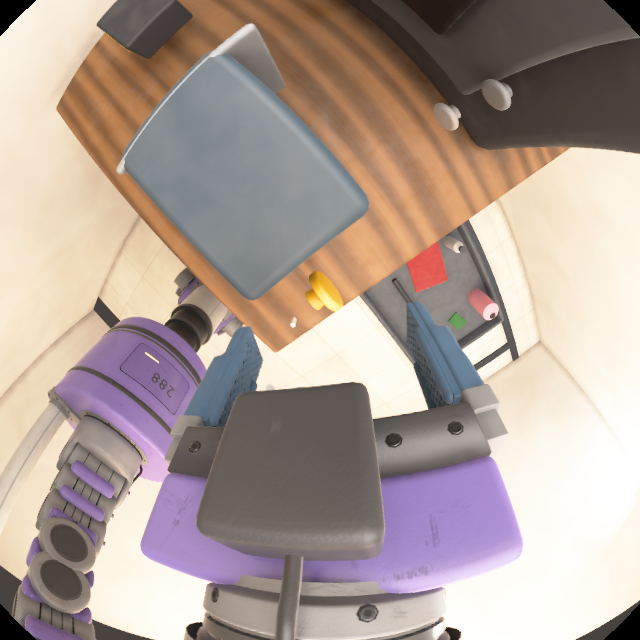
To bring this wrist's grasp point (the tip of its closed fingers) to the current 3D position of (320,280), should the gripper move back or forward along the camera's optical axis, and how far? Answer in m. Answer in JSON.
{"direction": "forward", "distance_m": 0.114}

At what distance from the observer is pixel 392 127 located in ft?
0.917

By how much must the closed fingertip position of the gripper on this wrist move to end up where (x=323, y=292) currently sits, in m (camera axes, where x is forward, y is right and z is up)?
(0.107, -0.003, 0.037)

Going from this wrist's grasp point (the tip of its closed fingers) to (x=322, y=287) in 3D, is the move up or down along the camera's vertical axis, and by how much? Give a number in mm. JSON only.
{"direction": "up", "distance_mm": 42}

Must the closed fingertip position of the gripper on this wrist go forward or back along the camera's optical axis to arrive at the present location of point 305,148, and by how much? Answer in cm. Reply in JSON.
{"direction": "back", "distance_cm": 3.4}

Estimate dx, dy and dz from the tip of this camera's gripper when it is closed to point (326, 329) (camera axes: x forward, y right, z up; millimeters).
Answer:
(1338, 32, -47)

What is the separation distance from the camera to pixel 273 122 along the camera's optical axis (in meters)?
0.115

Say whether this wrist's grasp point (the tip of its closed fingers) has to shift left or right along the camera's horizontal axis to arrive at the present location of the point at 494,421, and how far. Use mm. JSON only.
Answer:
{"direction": "right", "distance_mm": 51}

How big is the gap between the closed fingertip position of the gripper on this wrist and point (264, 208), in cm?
8.6

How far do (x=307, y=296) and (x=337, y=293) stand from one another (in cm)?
3.7

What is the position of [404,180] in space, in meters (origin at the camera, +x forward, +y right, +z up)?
(0.318, 0.121, 0.200)

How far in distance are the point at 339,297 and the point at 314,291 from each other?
0.040 m

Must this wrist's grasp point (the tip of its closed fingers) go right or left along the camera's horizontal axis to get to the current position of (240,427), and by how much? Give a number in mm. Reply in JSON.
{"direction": "left", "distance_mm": 23}

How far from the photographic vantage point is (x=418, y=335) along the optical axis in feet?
0.387

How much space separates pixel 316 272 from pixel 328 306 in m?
0.041

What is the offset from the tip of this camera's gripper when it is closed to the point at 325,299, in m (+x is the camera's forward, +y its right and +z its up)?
(0.109, -0.001, 0.030)

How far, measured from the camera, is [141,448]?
367 mm

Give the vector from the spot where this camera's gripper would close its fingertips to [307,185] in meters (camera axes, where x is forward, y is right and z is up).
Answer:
(-0.023, -0.013, 0.086)

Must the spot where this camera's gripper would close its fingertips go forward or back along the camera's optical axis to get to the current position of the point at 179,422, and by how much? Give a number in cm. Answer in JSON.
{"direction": "back", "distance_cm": 6.8}

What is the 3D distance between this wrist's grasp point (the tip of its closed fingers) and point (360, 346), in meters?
1.421
